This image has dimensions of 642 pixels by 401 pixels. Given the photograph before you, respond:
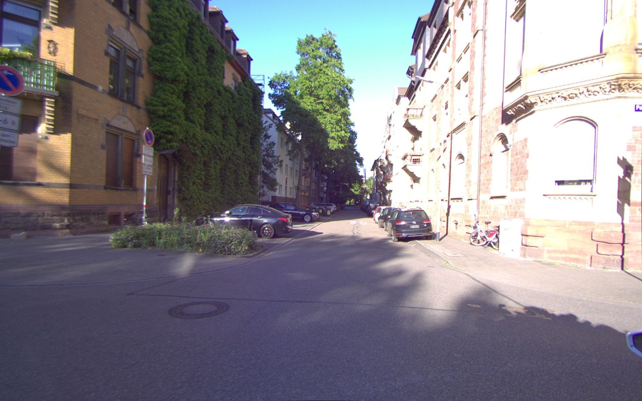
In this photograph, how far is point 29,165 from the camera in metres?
10.6

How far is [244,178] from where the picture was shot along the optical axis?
90.9 feet

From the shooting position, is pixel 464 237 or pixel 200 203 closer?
pixel 464 237

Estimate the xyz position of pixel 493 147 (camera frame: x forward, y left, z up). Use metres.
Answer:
(12.64, -6.54, 2.03)

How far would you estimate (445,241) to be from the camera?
1290cm

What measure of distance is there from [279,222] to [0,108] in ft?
31.1

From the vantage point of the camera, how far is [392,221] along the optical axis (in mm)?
14485

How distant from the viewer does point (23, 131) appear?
10.4 m

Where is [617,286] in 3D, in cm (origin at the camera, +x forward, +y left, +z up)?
(645, -576, -158)

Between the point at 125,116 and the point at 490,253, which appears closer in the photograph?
the point at 490,253

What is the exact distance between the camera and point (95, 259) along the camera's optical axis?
717cm

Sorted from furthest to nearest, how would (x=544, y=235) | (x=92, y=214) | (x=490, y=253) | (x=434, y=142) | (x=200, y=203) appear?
(x=434, y=142) > (x=200, y=203) > (x=92, y=214) > (x=490, y=253) > (x=544, y=235)

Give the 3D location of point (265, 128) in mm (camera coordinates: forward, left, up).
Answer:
(33002, 5820, 7163)

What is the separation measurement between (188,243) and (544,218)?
33.9 ft

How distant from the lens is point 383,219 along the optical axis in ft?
57.9

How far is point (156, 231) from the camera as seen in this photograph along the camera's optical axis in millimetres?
10106

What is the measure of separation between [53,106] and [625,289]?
16.0 metres

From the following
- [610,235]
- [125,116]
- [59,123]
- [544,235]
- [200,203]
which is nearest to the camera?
[610,235]

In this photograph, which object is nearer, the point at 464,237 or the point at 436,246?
the point at 436,246

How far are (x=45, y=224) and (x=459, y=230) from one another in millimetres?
15721

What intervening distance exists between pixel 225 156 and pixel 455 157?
15.9m

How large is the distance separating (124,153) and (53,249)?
24.1 ft

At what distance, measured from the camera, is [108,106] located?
12834 mm
